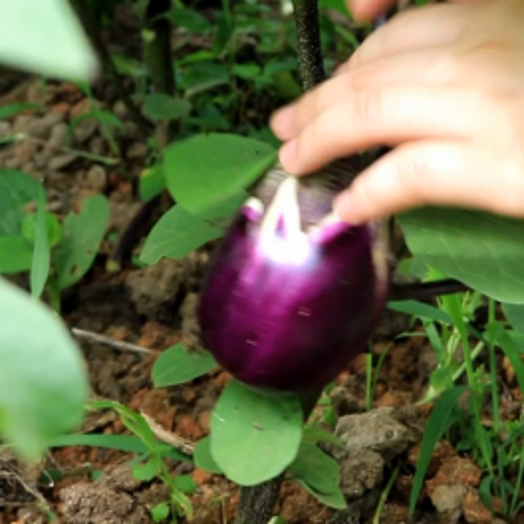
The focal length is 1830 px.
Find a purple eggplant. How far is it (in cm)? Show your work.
Location: (294, 286)
Endpoints: (262, 388), (332, 167)
Size in the image = sqrt((332 - 262)**2 + (388 - 167)**2) = 232 px
Physical size ~ 9.8 cm
Depth = focal length * physical size / size in the image = 1830 * 9.8 / 232 = 77.3 cm
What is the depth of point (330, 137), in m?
0.771
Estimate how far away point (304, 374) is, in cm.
78.1
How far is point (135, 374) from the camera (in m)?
1.080
